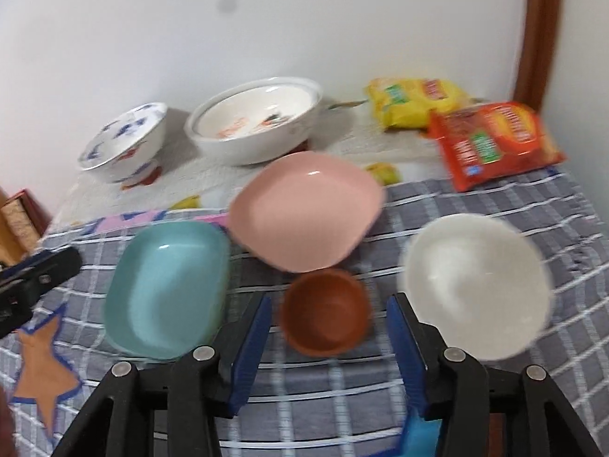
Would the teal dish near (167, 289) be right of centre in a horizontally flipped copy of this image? Yes.
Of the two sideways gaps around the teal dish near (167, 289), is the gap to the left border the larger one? No.
